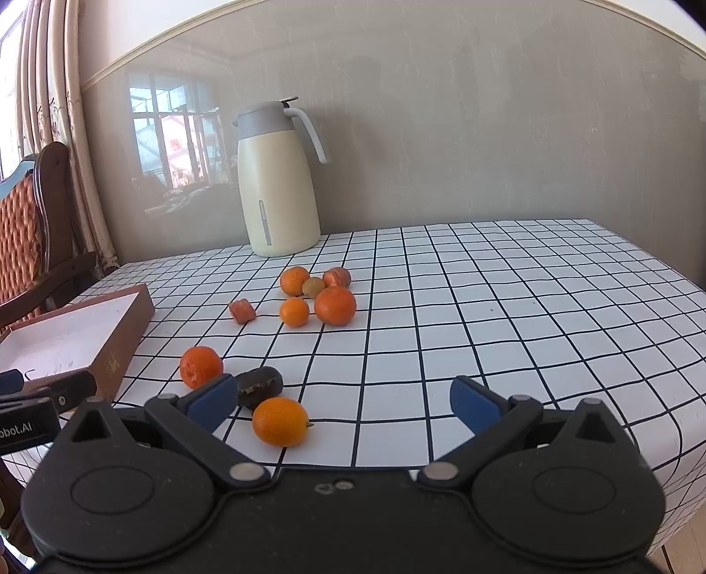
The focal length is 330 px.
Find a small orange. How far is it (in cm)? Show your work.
Position in the image: (295, 309)
Edge pixels: (279, 308), (309, 316)
Span in the image = √((309 − 279)² + (316 − 308)²) = 31 px
Actual span ≈ 3.1 cm
Distance = focal length × actual span ÷ span in the image = 330 × 3.1 ÷ 31 = 33.0 cm
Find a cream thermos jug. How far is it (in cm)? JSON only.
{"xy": [278, 198], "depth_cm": 51.4}
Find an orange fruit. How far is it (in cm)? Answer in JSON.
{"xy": [280, 421], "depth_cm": 18.9}
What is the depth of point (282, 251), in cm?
55.0
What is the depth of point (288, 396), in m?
0.24
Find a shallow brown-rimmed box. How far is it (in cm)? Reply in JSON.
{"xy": [94, 335], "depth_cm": 37.0}
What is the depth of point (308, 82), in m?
0.54
